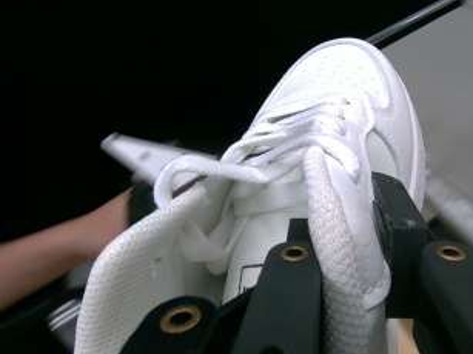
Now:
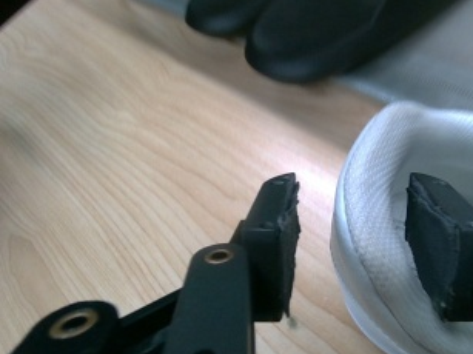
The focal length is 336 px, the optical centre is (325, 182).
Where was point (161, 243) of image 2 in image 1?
out of view
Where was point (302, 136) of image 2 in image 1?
out of view
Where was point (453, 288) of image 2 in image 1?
on the gripper
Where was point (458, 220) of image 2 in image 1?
on the gripper
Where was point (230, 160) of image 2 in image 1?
out of view
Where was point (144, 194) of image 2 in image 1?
out of view
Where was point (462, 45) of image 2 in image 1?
out of view
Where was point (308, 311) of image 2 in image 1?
out of view
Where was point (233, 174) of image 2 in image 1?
out of view
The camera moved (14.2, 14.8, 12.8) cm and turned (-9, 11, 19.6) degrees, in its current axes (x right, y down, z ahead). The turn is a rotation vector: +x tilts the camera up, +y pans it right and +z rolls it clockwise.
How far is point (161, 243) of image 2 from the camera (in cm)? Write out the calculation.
Same point in image 1: out of view, so can't triangulate
Depth ~ 21.9 cm
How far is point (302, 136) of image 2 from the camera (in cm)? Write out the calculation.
Same point in image 1: out of view, so can't triangulate
Depth ~ 22.5 cm
